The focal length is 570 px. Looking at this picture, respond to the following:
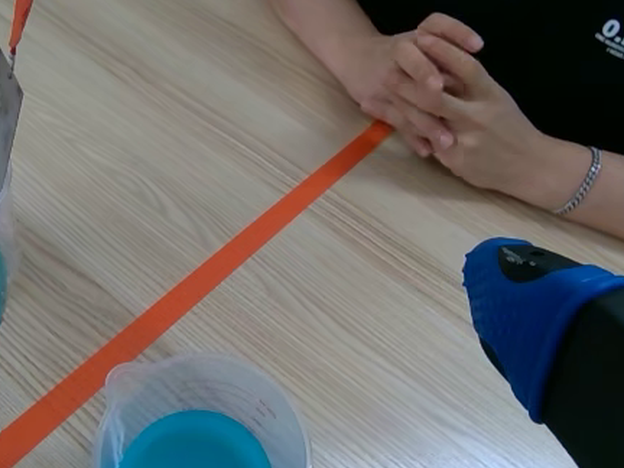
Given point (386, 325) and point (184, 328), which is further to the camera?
point (386, 325)

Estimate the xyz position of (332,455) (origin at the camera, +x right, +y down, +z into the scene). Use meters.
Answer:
(0.013, 0.134, 0.341)

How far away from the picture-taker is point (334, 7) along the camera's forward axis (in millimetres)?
563

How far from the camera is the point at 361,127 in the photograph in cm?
54.2

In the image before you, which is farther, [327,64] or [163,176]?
[327,64]

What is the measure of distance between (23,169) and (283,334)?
236 millimetres

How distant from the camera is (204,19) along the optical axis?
1.967 feet

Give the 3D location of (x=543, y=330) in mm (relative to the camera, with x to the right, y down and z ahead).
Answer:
(38, 16, 93)

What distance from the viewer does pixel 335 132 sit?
20.88 inches

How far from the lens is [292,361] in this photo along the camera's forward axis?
14.69 inches

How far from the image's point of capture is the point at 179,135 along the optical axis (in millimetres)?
483

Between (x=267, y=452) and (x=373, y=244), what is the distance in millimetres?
205

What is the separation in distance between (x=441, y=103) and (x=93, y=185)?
0.284m

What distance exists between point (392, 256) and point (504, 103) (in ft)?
0.548

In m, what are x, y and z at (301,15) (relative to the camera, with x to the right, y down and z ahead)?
(-0.011, -0.222, 0.574)

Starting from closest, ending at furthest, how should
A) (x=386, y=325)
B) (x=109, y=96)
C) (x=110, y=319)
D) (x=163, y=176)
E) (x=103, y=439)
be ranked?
1. (x=103, y=439)
2. (x=110, y=319)
3. (x=386, y=325)
4. (x=163, y=176)
5. (x=109, y=96)

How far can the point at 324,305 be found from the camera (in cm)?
40.7

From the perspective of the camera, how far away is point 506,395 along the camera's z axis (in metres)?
0.394

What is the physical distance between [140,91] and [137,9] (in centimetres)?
13.5

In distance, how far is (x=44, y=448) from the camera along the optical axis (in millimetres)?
303

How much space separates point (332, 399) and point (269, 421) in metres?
0.088

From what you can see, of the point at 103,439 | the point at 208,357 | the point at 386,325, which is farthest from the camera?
the point at 386,325
